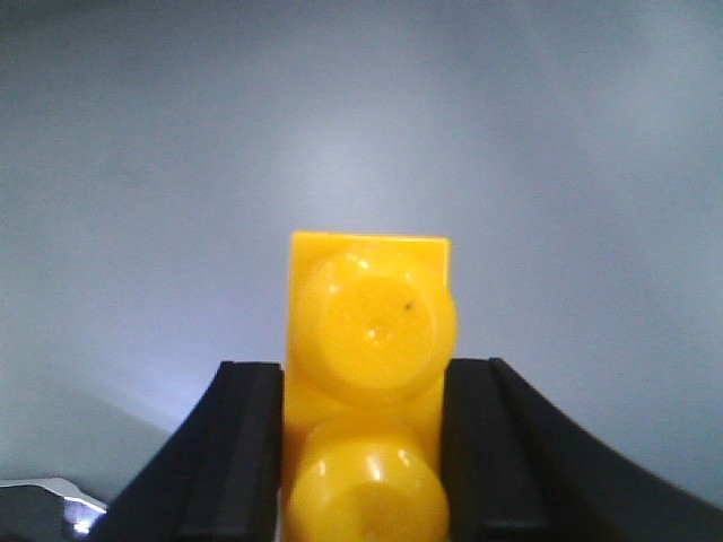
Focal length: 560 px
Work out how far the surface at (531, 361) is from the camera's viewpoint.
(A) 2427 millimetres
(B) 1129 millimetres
(B) 1129 millimetres
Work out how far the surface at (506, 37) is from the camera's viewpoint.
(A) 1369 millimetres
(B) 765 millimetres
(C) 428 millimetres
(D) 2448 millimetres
(A) 1369 millimetres
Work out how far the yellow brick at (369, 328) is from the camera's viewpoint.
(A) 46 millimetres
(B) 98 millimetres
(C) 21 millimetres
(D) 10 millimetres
(B) 98 millimetres
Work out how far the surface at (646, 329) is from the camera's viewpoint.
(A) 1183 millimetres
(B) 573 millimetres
(A) 1183 millimetres
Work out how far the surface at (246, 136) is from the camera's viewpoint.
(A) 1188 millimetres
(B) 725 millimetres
(A) 1188 millimetres
